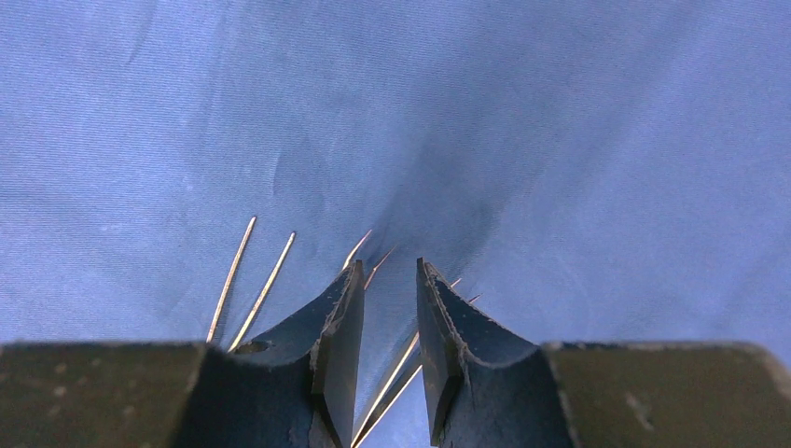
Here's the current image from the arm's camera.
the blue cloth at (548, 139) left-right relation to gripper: Right
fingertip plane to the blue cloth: 3.9 centimeters
